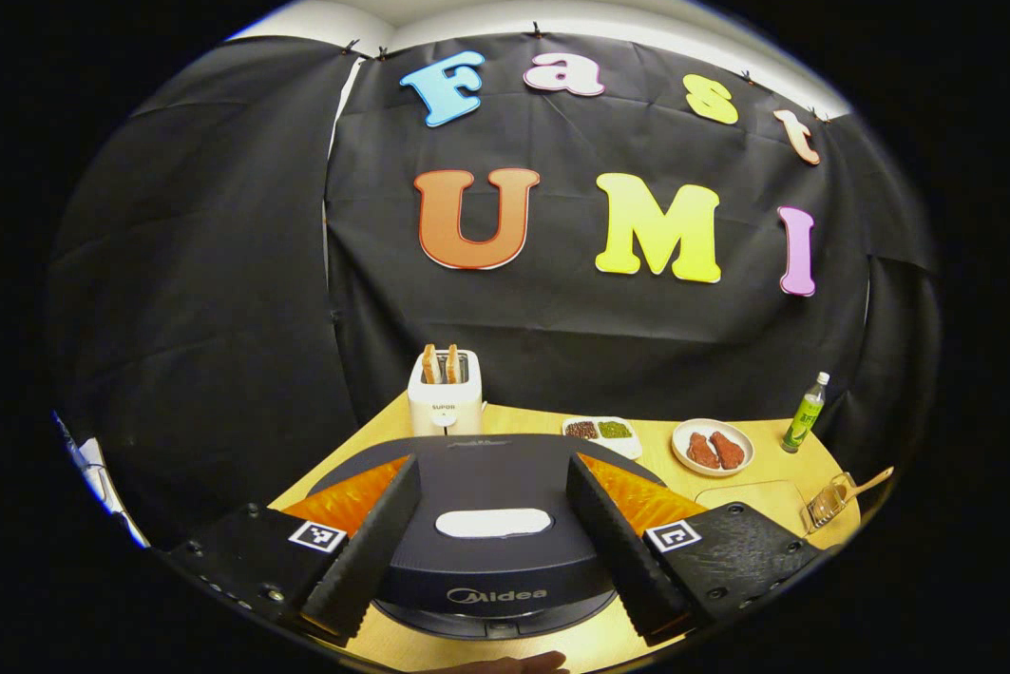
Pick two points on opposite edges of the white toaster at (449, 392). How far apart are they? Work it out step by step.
Real size ≈ 11.6 cm
Edge pixels: (407, 394), (481, 391)
Size in pixels = √((481 − 407)² + (394 − 391)²) = 74 px
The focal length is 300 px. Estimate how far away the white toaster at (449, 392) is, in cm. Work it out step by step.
Distance = focal length × real size / size in pixels = 300 × 11.6 / 74 = 47.0 cm
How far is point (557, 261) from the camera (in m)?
0.654
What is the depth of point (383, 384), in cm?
84.7
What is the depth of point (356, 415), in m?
0.909
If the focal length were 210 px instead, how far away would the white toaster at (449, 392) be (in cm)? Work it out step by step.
Distance = focal length × real size / size in pixels = 210 × 11.6 / 74 = 32.9 cm
